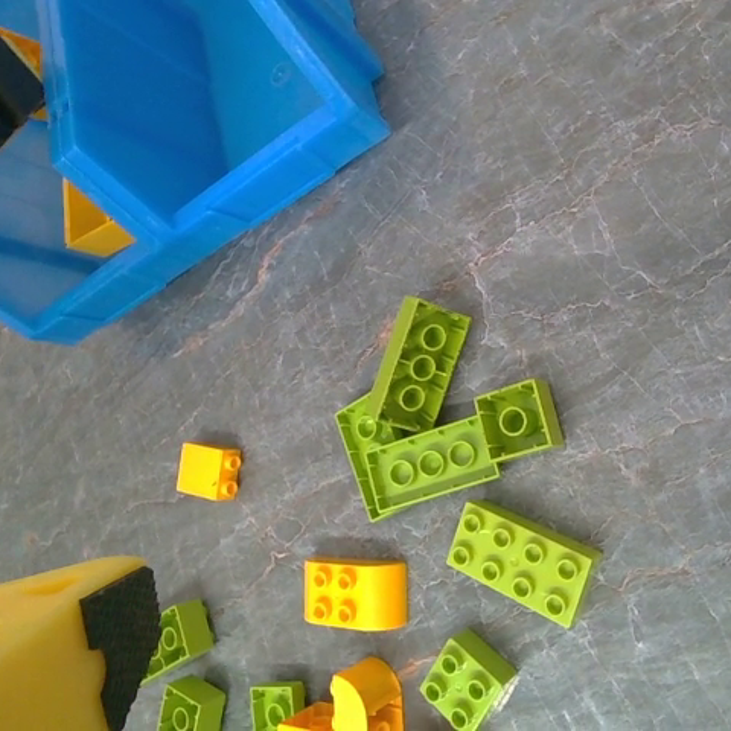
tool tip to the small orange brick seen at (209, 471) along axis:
23.6 centimetres
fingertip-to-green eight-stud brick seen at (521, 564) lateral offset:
3.2 centimetres right
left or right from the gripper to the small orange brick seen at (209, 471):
left
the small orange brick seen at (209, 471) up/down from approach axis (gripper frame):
15.3 centimetres down
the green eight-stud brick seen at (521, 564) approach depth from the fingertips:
13.0 centimetres
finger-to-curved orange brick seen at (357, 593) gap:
23.3 centimetres
